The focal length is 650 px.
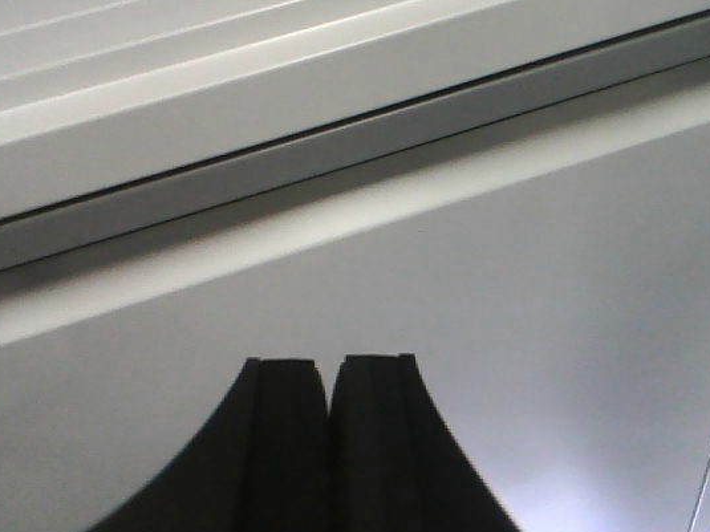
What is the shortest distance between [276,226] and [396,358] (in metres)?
0.126

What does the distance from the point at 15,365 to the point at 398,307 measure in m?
0.147

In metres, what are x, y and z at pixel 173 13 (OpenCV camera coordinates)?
(-0.066, -0.092, 0.233)

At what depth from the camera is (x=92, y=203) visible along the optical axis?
0.206m

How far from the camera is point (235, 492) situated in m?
0.076

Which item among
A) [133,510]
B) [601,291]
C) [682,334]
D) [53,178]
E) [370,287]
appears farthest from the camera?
[682,334]

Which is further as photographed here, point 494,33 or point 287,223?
point 287,223

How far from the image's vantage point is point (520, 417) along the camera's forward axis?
0.348 meters

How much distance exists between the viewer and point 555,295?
0.299 m

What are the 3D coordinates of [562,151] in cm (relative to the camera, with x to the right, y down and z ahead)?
(8.1, -4.5, 25.9)

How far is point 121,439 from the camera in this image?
270mm

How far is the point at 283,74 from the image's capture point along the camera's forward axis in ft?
0.651

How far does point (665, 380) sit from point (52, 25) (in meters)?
0.347

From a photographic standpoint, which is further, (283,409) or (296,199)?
(296,199)

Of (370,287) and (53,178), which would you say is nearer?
(53,178)

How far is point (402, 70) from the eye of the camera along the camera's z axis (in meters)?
0.209

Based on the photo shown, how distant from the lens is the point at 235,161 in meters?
0.213

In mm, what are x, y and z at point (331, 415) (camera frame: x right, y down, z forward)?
(-4, 22, 98)

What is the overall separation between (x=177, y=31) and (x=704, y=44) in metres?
0.190

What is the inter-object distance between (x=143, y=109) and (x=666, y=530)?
469 millimetres

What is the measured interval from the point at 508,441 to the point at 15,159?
0.911 feet

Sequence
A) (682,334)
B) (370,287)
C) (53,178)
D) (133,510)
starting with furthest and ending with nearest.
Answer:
(682,334) > (370,287) > (53,178) > (133,510)

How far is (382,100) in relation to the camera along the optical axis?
0.699 ft
